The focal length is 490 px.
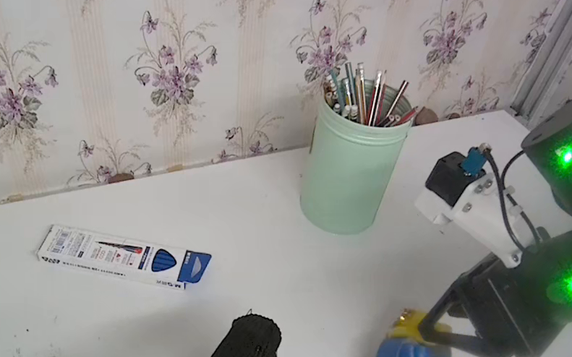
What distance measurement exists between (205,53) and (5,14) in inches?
9.58

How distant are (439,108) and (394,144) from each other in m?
0.377

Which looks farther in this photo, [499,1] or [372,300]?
[499,1]

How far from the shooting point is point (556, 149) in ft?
1.012

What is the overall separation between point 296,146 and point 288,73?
0.124 m

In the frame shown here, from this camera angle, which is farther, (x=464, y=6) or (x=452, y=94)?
(x=452, y=94)

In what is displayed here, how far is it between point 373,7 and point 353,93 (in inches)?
7.14

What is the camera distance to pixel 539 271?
0.352 metres

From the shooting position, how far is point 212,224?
0.626 metres

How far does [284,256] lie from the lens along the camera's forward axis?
1.988 ft

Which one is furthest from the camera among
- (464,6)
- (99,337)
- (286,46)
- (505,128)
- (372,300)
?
(505,128)

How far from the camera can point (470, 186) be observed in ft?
1.294

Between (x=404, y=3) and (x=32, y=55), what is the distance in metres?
0.517

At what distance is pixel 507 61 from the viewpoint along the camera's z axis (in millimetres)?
925

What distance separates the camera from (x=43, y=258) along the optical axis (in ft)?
1.769

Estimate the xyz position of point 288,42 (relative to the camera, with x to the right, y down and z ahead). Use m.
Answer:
(-0.003, -0.174, 0.713)

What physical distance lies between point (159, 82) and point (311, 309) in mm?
341

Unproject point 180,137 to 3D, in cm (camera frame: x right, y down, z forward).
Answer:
(-15.8, -5.3, 70.7)

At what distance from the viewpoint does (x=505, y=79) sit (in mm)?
949

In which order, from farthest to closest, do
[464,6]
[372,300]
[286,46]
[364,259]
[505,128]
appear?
1. [505,128]
2. [464,6]
3. [286,46]
4. [364,259]
5. [372,300]

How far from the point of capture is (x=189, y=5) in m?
0.617

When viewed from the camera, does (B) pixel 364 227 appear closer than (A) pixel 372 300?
No

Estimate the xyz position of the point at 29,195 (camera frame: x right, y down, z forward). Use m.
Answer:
(-0.361, 0.022, 0.641)
